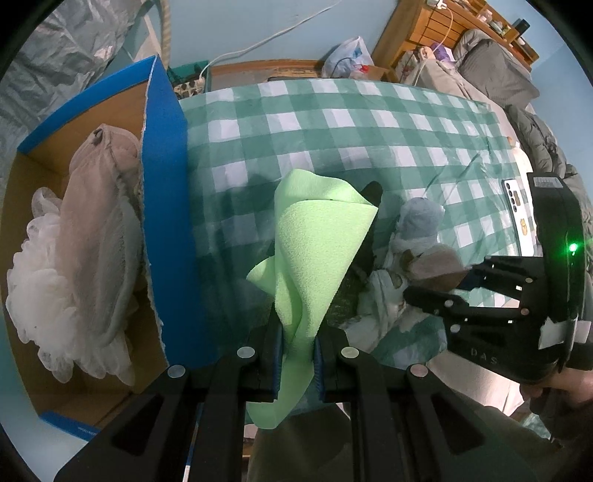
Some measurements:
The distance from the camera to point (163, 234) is 12.0 centimeters.
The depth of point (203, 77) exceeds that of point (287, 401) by 75.0 centimeters.
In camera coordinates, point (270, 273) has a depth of 12.8 centimeters.
